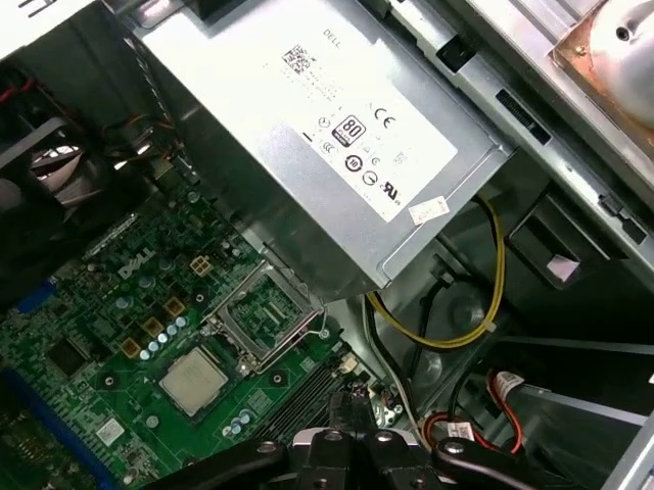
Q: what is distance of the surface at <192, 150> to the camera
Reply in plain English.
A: The surface at <192, 150> sits 0.236 m from the camera.
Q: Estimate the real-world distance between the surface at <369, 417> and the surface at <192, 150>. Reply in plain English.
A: Measured in 3D, the distance from the surface at <369, 417> to the surface at <192, 150> is 0.180 m.
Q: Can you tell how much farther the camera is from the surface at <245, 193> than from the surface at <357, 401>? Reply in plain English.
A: Measured from the camera, the surface at <245, 193> sits behind the surface at <357, 401> by 0.075 m.
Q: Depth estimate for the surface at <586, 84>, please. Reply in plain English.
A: Along the camera's viewing axis, the surface at <586, 84> is 0.149 m out.
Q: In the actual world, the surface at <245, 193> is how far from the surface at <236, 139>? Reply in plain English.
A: Straight-line distance, the surface at <245, 193> to the surface at <236, 139>: 0.066 m.
